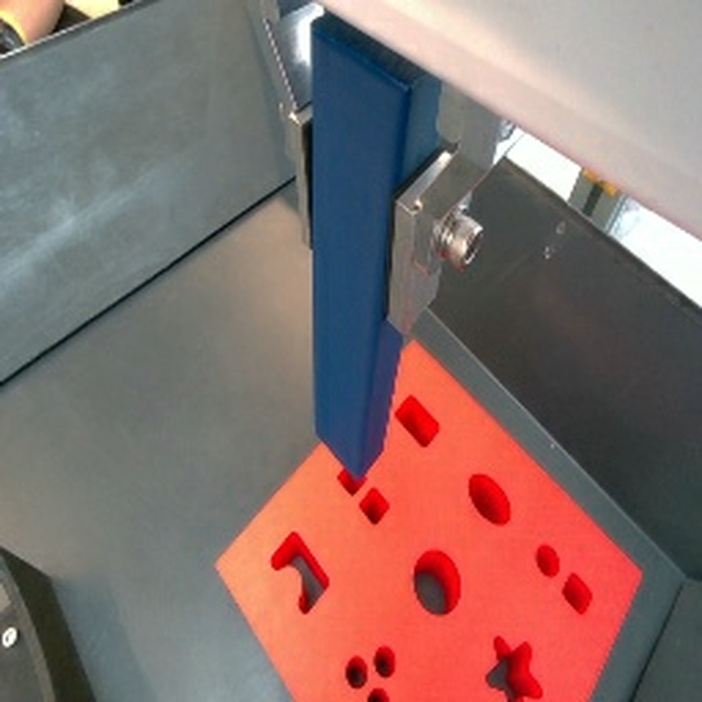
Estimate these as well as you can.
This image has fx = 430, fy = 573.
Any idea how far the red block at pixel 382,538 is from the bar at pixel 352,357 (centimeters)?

19.6 centimeters

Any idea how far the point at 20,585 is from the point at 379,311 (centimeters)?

31.7 centimeters

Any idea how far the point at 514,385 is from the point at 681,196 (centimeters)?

40.1 centimeters

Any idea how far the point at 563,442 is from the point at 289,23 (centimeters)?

39.9 centimeters

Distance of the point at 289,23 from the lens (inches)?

4.7 inches

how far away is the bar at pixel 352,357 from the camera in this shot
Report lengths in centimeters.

16.4 centimeters

